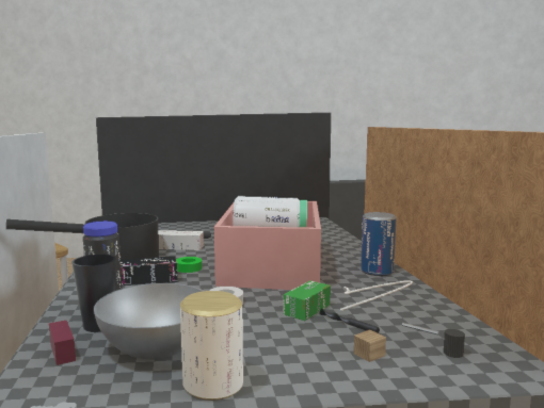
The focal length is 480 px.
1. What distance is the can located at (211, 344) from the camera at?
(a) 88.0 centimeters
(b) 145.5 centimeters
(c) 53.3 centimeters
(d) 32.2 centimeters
(c)
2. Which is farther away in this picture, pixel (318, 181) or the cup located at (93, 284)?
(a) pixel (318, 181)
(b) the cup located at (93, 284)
(a)
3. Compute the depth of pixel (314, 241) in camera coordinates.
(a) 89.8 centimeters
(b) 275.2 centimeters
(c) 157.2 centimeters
(a)
